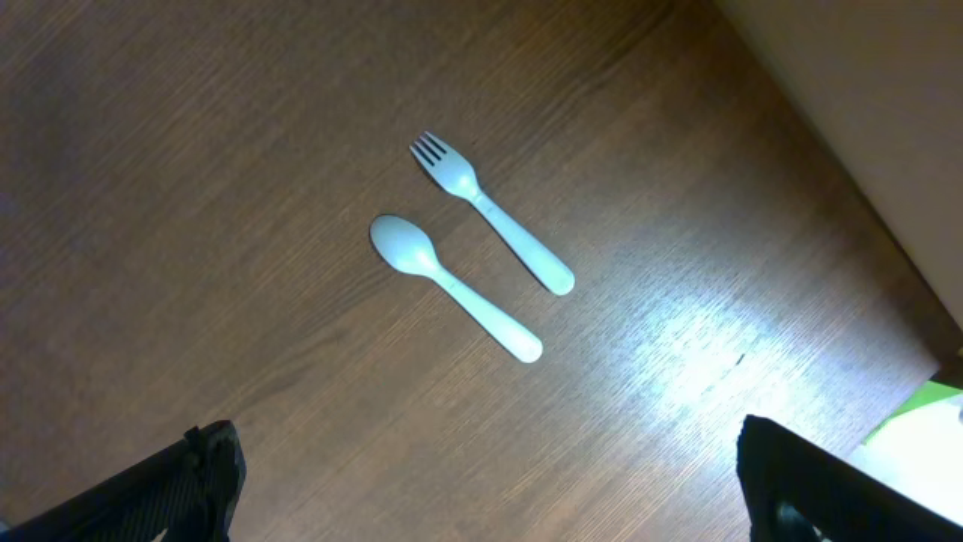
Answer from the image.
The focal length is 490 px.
Prompt: What's the forward offset of the white spoon at (402, 243) from the fingertips along the tool axis (inches)? Answer in JSON.
Response: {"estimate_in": 10.1}

Prompt: The fork at (443, 163) — depth (inches)? Answer in JSON.
Response: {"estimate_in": 13.8}

Prompt: Test item: indicate whether the white spoon at (402, 243) is located left or right of the gripper. Answer in JSON.
Response: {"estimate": "left"}

Prompt: Operator check: the fork at (443, 163) left or right of TCP? Answer in JSON.
Response: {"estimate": "left"}

